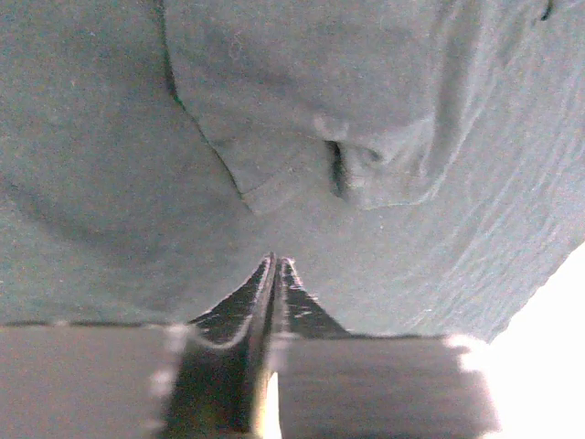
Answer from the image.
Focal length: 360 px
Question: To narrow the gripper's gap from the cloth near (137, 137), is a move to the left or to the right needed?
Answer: left

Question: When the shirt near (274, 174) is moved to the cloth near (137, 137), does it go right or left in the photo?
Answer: left

